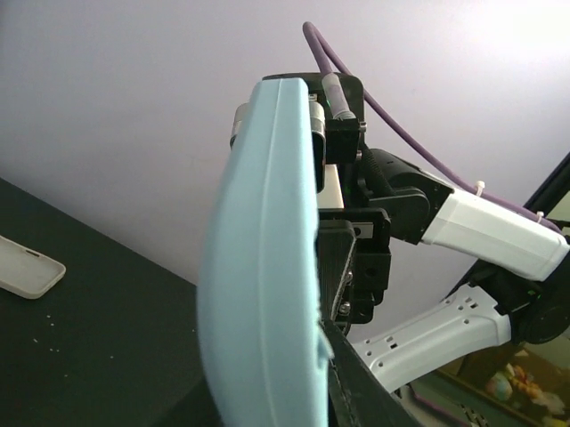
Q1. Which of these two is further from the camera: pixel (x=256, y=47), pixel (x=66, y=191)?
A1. pixel (x=66, y=191)

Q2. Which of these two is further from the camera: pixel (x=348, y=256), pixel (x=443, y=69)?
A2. pixel (x=443, y=69)

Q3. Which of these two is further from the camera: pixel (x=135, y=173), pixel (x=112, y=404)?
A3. pixel (x=135, y=173)

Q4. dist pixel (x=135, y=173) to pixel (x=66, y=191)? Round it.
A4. 15 cm

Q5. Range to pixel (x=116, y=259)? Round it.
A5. 60 cm

